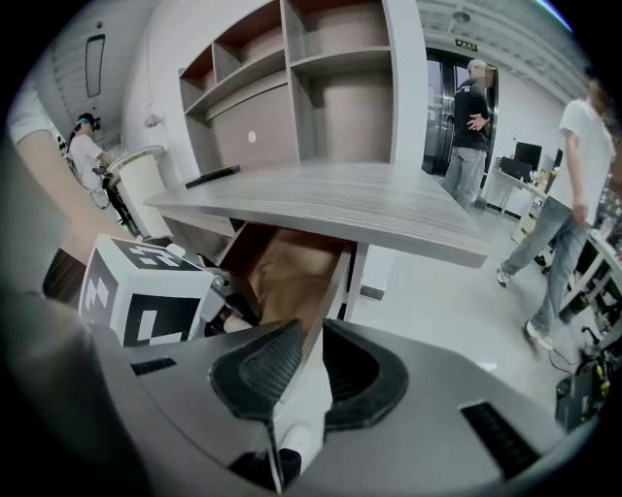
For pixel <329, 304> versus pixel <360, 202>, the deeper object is pixel <329, 304>.
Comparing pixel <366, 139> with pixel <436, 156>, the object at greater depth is pixel <436, 156>.
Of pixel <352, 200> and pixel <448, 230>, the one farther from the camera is pixel <352, 200>.
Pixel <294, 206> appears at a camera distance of 5 inches.
